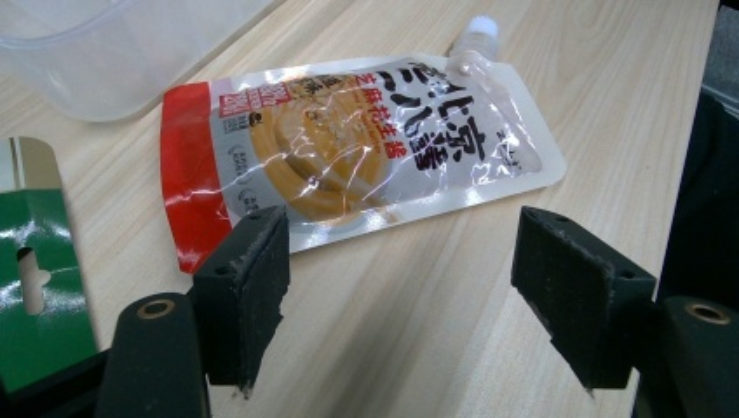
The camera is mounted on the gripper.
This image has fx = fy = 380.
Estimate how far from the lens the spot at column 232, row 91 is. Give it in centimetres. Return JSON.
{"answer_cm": 17.0}
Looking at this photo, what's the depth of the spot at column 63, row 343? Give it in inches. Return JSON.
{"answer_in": 4.9}
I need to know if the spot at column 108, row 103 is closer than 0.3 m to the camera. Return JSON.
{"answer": true}
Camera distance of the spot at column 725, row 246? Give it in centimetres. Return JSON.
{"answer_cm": 25.0}
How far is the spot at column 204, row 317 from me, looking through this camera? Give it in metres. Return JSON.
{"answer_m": 0.066}
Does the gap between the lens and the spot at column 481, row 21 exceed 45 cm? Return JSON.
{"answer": false}
